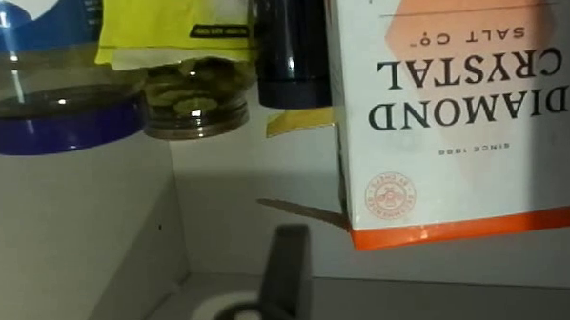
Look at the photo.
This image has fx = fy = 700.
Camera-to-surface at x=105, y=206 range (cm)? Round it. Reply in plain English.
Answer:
About 61 cm.
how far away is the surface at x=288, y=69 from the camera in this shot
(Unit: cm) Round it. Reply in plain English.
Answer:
The surface at x=288, y=69 sits about 44 cm away.
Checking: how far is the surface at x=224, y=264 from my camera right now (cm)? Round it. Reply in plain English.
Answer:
Somewhere near 72 cm.
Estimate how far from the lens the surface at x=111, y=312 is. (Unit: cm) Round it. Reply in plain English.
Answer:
62 cm from the camera.
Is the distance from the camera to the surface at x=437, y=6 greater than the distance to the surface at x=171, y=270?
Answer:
nope
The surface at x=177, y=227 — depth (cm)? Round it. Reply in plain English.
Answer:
The depth is 73 cm.
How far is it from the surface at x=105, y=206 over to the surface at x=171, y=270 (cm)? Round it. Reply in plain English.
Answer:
Roughly 14 cm.
